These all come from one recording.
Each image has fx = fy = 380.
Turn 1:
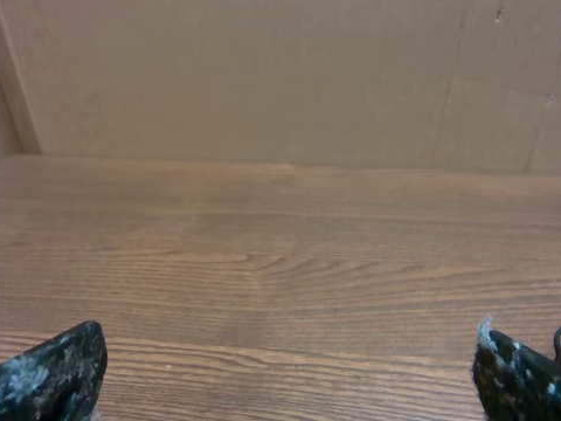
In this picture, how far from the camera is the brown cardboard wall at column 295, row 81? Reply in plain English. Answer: The depth of the brown cardboard wall at column 295, row 81 is 566mm.
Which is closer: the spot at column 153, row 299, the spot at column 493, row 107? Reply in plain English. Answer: Between the spot at column 153, row 299 and the spot at column 493, row 107, the lens is nearest to the spot at column 153, row 299.
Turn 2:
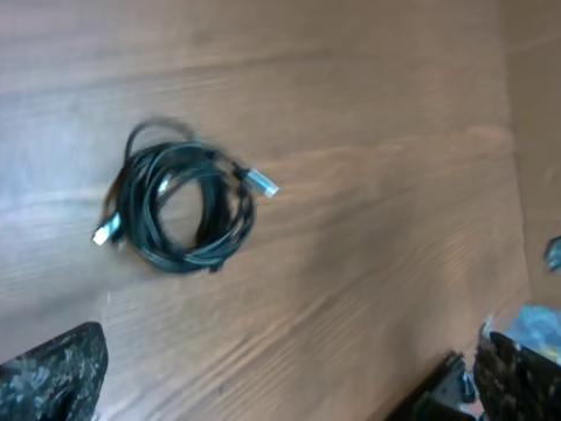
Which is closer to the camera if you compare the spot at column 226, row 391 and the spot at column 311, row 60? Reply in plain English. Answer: When the spot at column 226, row 391 and the spot at column 311, row 60 are compared by distance to the camera, the closer is the spot at column 226, row 391.
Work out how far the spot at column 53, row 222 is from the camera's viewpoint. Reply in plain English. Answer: Measured from the camera, the spot at column 53, row 222 is 270mm away.
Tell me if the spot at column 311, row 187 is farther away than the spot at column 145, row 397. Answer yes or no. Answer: yes
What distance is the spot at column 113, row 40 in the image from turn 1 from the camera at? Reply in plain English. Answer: The spot at column 113, row 40 in the image from turn 1 appears at a camera distance of 572mm.
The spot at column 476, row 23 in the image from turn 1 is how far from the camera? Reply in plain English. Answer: The distance from the camera to the spot at column 476, row 23 in the image from turn 1 comes out to 496mm.
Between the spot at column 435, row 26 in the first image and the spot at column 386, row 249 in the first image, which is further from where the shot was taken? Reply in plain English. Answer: Of the spot at column 386, row 249 in the first image and the spot at column 435, row 26 in the first image, the more distant from the viewpoint is the spot at column 435, row 26 in the first image.
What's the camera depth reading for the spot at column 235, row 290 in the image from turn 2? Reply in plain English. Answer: Relative to the camera, the spot at column 235, row 290 in the image from turn 2 sits at a depth of 363mm.
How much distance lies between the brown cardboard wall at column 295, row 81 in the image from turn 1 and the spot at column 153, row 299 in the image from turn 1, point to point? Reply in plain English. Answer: Going straight from the brown cardboard wall at column 295, row 81 in the image from turn 1 to the spot at column 153, row 299 in the image from turn 1 covers 373mm.
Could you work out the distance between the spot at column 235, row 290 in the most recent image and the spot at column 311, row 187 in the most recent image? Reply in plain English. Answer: The distance of the spot at column 235, row 290 in the most recent image from the spot at column 311, row 187 in the most recent image is about 145mm.
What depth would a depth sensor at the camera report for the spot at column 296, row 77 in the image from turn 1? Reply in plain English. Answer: The distance from the camera to the spot at column 296, row 77 in the image from turn 1 comes out to 563mm.
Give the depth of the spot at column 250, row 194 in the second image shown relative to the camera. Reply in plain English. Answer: The distance from the camera to the spot at column 250, row 194 in the second image shown is 370mm.
